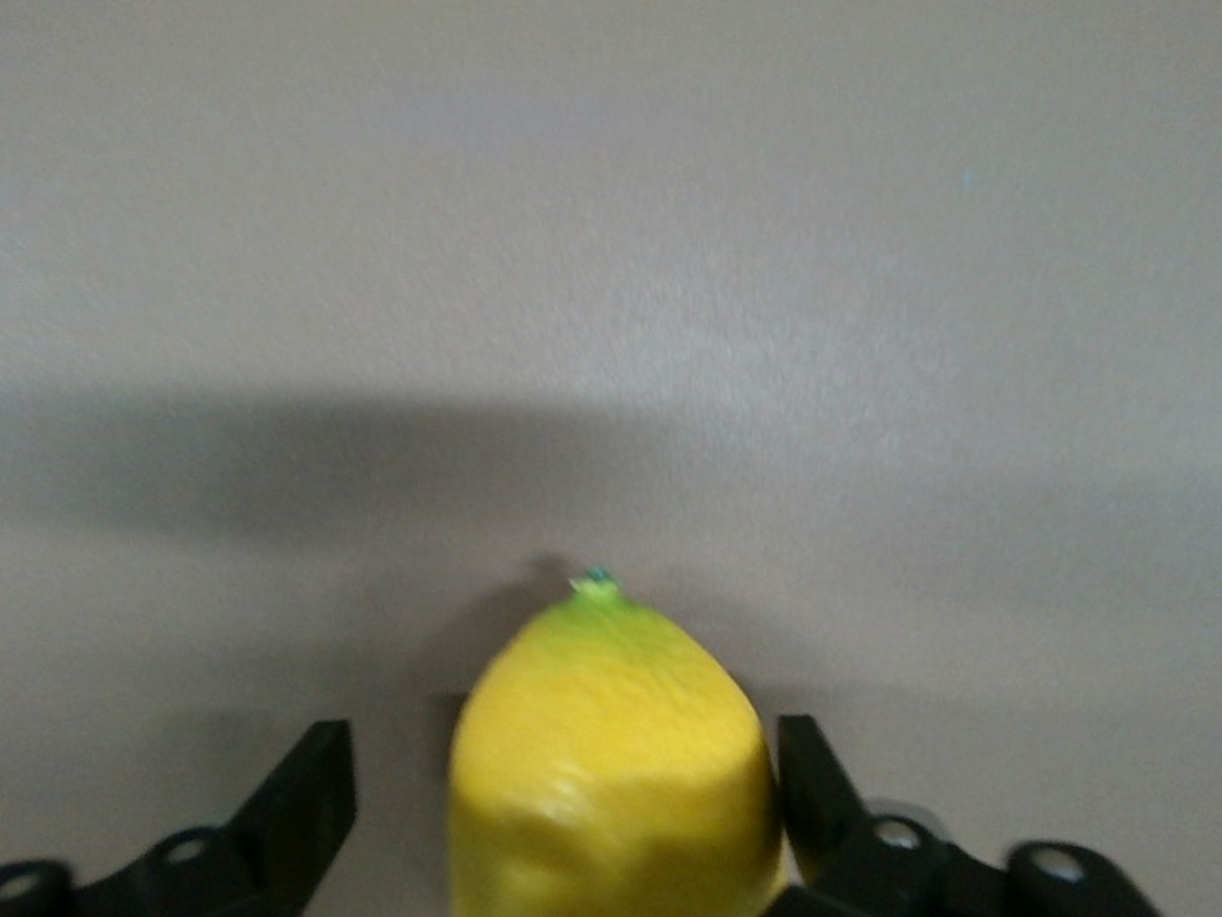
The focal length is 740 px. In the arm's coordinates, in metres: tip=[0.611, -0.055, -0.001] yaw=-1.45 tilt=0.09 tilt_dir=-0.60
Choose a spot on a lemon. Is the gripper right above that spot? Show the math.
Lemon: pixel (611, 767)
Where the gripper would land: (567, 730)
Gap right in the image ≈ 0.008 m
Gap up in the image ≈ 0.013 m, after correcting for the viewing angle (in raw pixels, the point is below the landing spot)
Image right, in the arm's axes = (cos(yaw), sin(yaw)) = (cos(-1.45), sin(-1.45)) = (0.121, -0.993)
Image up, in the arm's axes = (-sin(yaw), cos(yaw)) = (0.993, 0.121)
Move = gap right · image right + gap up · image up = 0.008 · (0.121, -0.993) + 0.013 · (0.993, 0.121) = (0.014, -0.006) m
New position = tip + move = (0.611, -0.055) + (0.014, -0.006) = (0.625, -0.061) m
Length of the move = √(0.014² + (-0.006)²) = 0.015 m
Lined up (within 0.02 m)? 0.015 < 0.02, so yes
